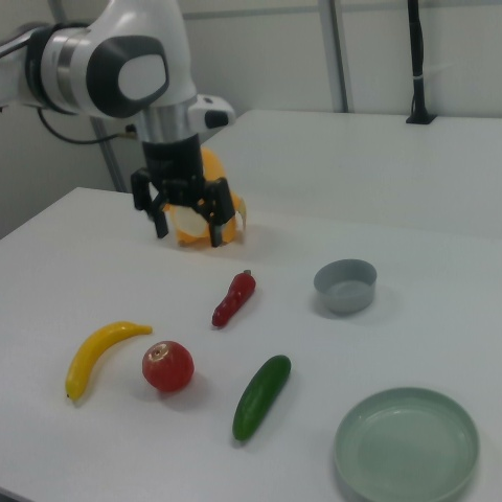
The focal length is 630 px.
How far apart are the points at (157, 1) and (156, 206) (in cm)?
28.7
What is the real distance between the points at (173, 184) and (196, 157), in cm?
5.7
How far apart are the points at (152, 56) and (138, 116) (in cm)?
10.2
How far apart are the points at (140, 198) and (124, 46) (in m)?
0.267
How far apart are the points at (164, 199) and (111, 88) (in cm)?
22.6
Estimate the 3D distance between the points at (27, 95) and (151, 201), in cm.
24.3
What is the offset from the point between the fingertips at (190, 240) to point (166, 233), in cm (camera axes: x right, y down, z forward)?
-4.0, -1.0, 1.7
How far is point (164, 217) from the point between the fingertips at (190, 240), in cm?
5.3
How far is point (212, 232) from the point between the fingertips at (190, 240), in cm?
5.6
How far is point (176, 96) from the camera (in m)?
0.796
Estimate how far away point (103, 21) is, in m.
0.717
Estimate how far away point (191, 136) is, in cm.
86.2
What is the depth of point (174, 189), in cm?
88.8
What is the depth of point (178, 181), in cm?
87.8
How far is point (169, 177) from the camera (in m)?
0.848
